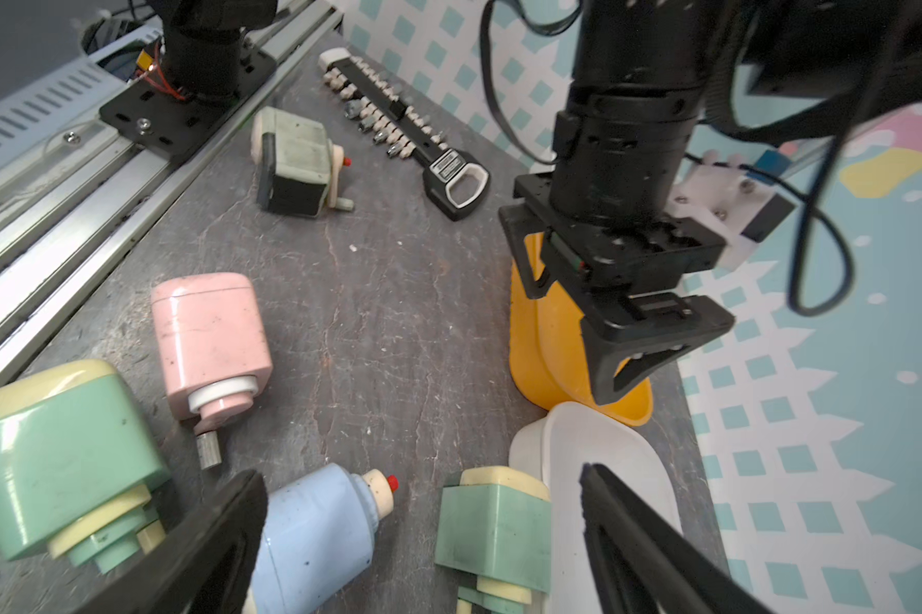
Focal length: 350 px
Q1. Horizontally in the photo, is the path from the green sharpener seen at <490, 530> to the blue sharpener seen at <319, 535> to the right or to the left?
A1. left

Q2. In which vertical direction, as seen in the image, should the gripper move to get farther from the blue sharpener seen at <319, 535>?
A2. up

